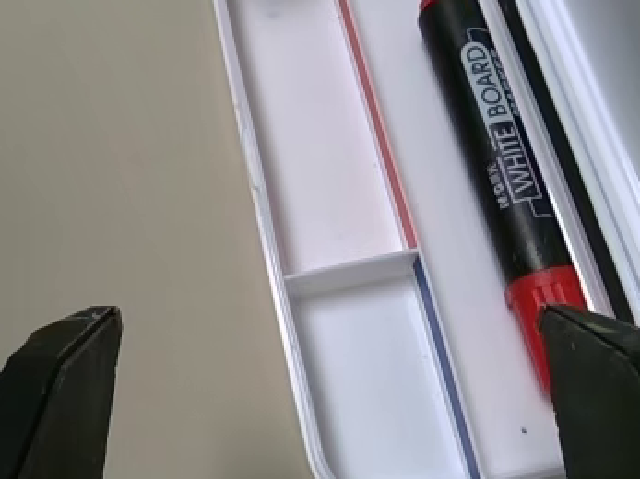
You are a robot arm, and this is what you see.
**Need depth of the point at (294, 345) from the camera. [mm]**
186

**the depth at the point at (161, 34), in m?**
0.243

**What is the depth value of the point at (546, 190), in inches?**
7.8

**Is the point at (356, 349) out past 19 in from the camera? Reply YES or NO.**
NO.

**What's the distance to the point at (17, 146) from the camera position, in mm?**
227

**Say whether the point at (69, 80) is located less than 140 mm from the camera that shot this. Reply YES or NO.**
NO.

